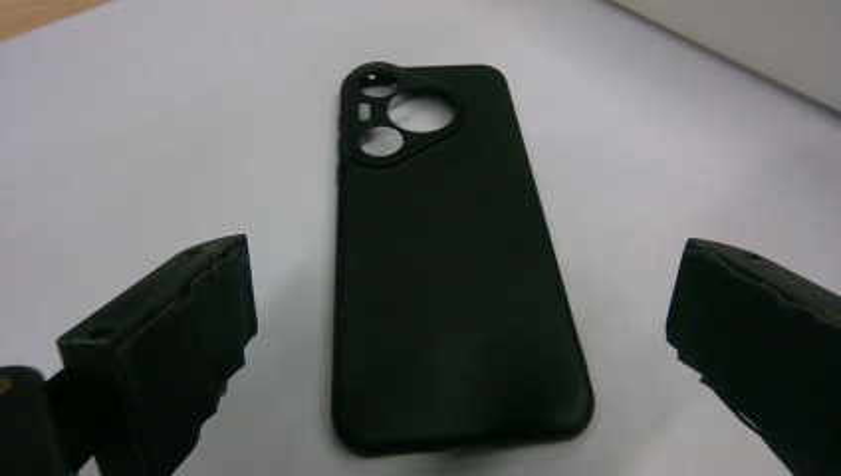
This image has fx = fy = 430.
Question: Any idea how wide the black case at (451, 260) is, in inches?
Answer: 3.0 inches.

